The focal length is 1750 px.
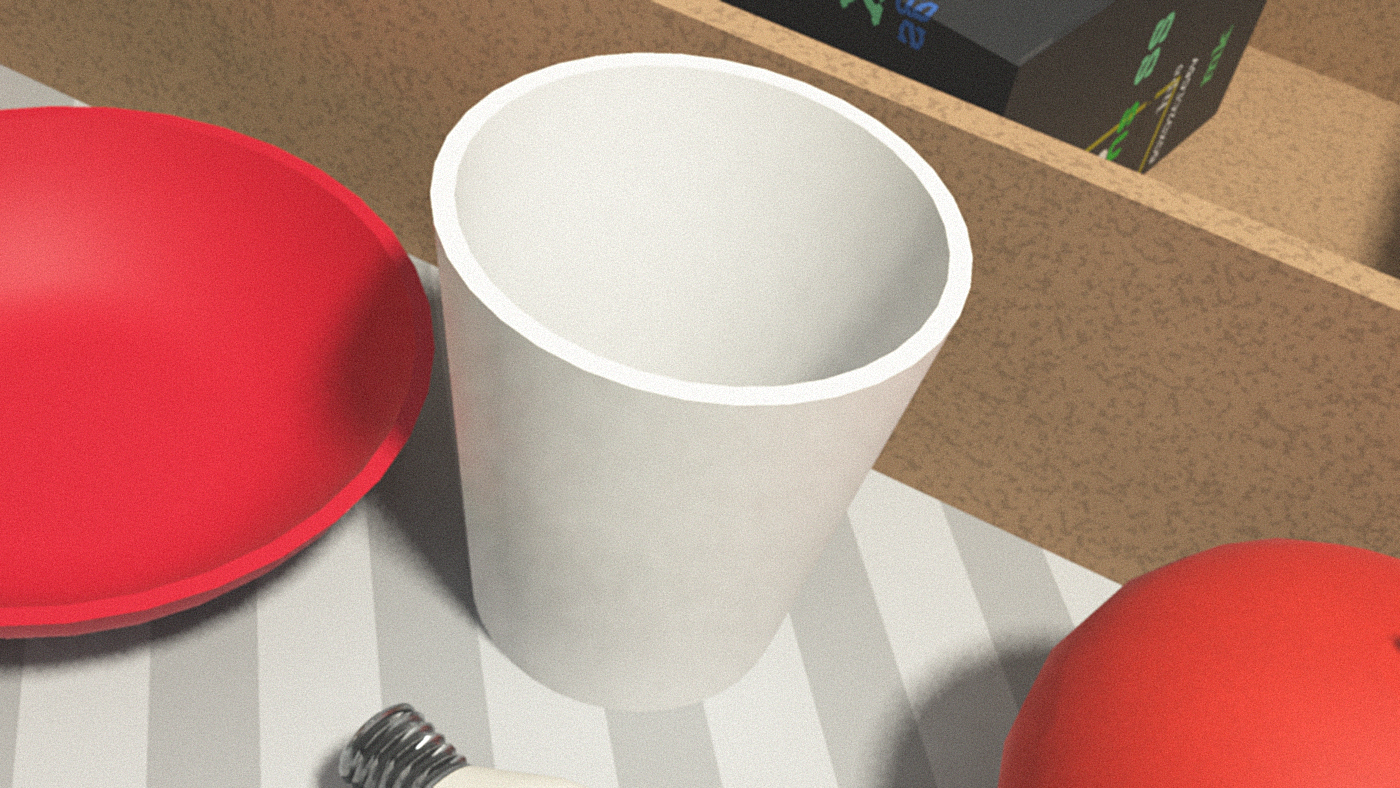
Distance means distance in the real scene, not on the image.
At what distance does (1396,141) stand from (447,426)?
25.1 centimetres

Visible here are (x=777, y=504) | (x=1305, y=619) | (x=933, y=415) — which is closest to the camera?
(x=1305, y=619)

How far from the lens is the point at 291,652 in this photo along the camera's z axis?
27.0 centimetres

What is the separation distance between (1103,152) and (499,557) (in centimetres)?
16.7

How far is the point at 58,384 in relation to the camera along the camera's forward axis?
0.296m

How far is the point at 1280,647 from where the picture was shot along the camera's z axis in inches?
8.17

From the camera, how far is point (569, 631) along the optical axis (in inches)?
10.13

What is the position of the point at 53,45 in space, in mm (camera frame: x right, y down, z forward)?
(-130, -70, 350)

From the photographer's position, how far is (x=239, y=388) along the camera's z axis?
0.302 m

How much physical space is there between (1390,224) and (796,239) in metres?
0.191

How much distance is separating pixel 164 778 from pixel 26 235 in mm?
109

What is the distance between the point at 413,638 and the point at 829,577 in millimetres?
72

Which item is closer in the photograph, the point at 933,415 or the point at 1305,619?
the point at 1305,619

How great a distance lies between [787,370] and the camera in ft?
0.922

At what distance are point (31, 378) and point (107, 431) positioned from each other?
0.059 ft

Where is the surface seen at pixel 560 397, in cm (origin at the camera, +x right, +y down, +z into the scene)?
(-1.7, 0.0, 21.7)

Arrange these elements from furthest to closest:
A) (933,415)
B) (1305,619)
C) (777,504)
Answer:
(933,415) > (777,504) > (1305,619)

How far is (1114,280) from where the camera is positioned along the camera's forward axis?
0.272 m

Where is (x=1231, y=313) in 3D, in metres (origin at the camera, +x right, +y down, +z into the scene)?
(0.081, -0.012, 0.266)

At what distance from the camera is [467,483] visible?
0.256 meters

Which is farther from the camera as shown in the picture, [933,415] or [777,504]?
[933,415]

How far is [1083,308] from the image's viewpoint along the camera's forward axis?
0.910 feet

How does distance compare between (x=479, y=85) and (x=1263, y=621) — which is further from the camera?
(x=479, y=85)
